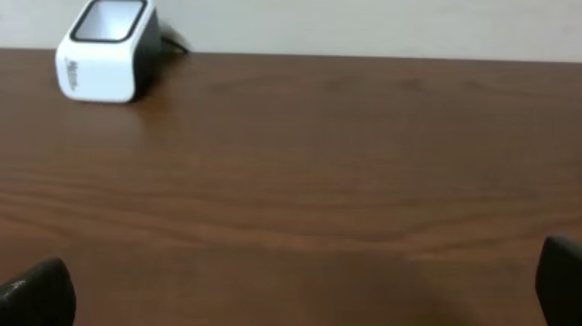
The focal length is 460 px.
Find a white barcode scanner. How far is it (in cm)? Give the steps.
Location: (108, 51)
Edge pixels: (58, 49), (160, 49)
Span in pixels = 160 - 58 = 102 px
True span ≈ 11.6 cm
Depth = focal length · true span / span in pixels = 460 · 11.6 / 102 = 52.3 cm
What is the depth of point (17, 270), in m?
0.308
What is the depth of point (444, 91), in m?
0.529
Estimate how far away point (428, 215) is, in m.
0.354
